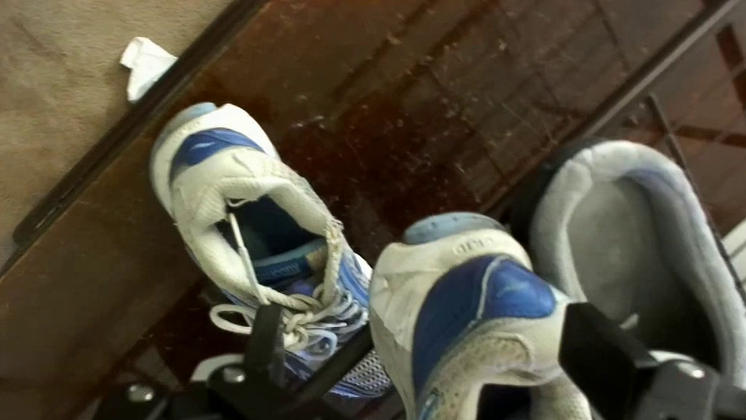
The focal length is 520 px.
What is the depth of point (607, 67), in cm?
44.0
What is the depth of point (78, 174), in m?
1.013
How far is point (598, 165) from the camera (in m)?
0.248
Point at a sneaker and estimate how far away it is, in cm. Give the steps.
Position in the image: (259, 227)
Opposite edges: (206, 275), (312, 189)
Size in the image = √((312 - 206)² + (275 - 189)²) = 136 px
Real size ≈ 8.5 cm
Distance from the camera = focal length × real size / size in the image = 520 × 8.5 / 136 = 32.5 cm
